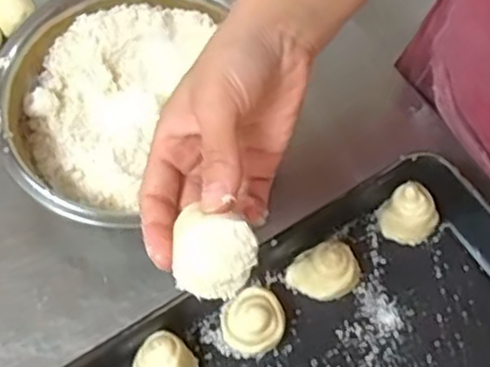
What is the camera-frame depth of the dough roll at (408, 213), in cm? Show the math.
Opposite edges: (411, 181), (411, 246)
Real span across the view ≈ 4.6 cm
Span in the image = 246 - 181 = 65 px
Focal length ≈ 690 px
Depth = focal length * real span / span in the image = 690 * 4.6 / 65 = 48.8 cm
